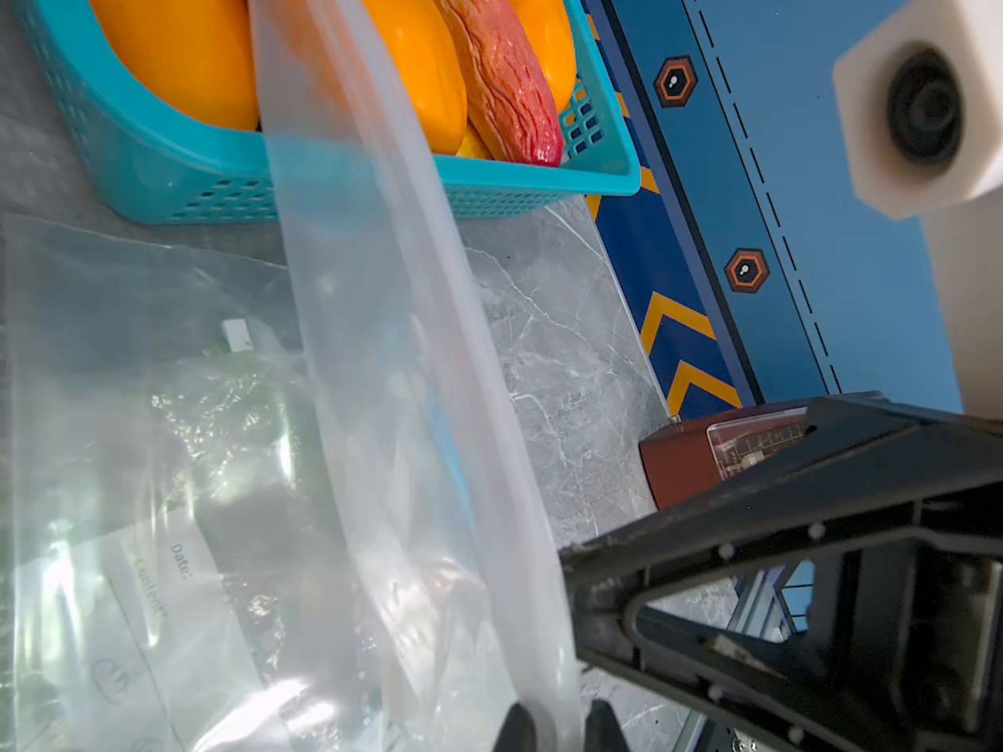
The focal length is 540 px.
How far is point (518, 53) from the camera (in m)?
0.318
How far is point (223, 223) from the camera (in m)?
0.255
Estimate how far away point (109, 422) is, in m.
0.207
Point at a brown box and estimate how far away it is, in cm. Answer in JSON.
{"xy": [677, 468], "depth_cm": 49.4}
